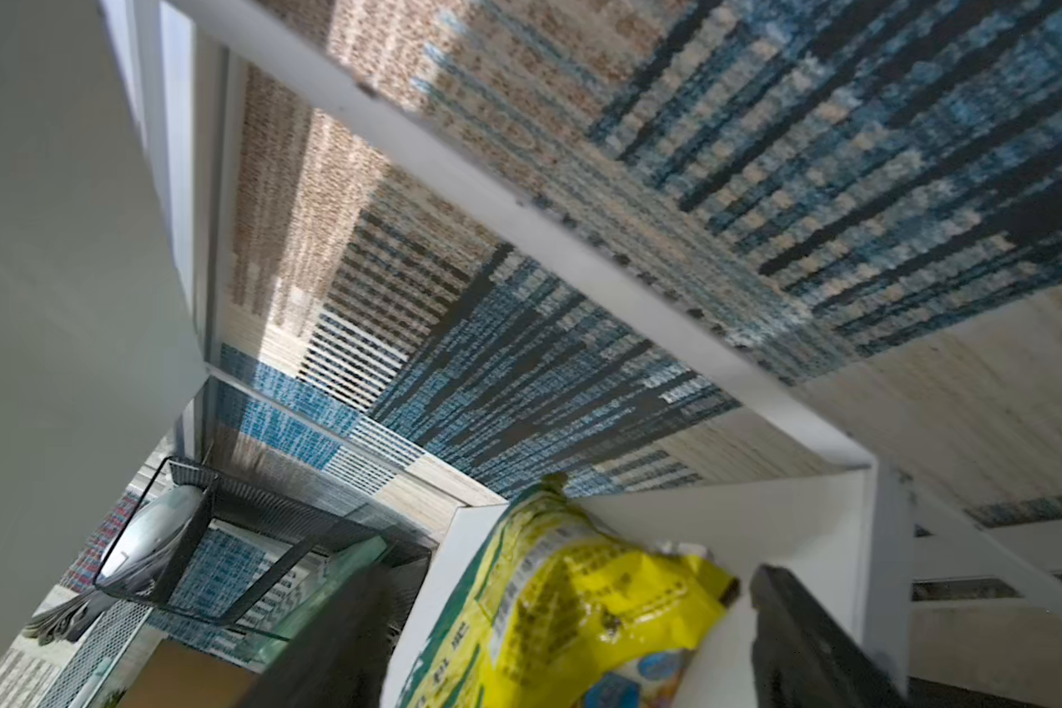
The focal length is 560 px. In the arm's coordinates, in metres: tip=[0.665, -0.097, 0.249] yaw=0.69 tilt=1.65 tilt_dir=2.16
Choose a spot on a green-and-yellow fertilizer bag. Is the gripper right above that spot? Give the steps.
Green-and-yellow fertilizer bag: at (565, 605)
Where the gripper would land: (574, 604)
Gap right in the picture ≈ -0.017 m
Gap up in the picture ≈ 0.018 m
Picture right, in the arm's axes = (cos(yaw), sin(yaw)) = (cos(0.69), sin(0.69)) = (0.771, 0.637)
Picture up, in the arm's axes = (-sin(yaw), cos(yaw)) = (-0.637, 0.771)
Move = gap right × picture right + gap up × picture up = -0.017 × (0.771, 0.637) + 0.018 × (-0.637, 0.771) = (-0.025, 0.003) m
Goal = tip + move = (0.665, -0.097) + (-0.025, 0.003) = (0.640, -0.094) m
Distance to move = √((-0.025)² + 0.003²) = 0.025 m
Lined up (within 0.02 m)? 0.025 ≥ 0.02, so no
